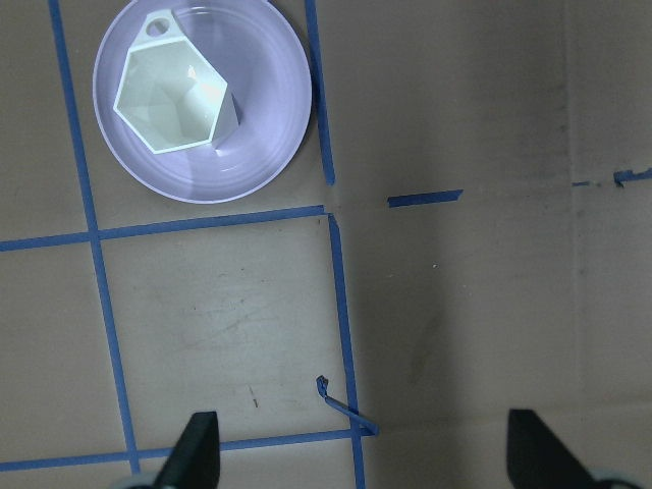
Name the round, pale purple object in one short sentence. It is a plate.
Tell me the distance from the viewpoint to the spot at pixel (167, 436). ~19.8 inches
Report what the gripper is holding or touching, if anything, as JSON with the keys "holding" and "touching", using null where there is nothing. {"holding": null, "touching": null}
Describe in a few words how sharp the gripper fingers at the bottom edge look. Dark and blurry, out of focus.
